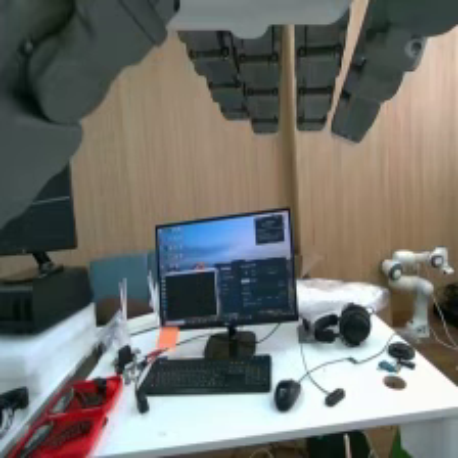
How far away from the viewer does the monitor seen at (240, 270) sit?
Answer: about 108cm
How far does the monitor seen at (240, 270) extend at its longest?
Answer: about 53cm
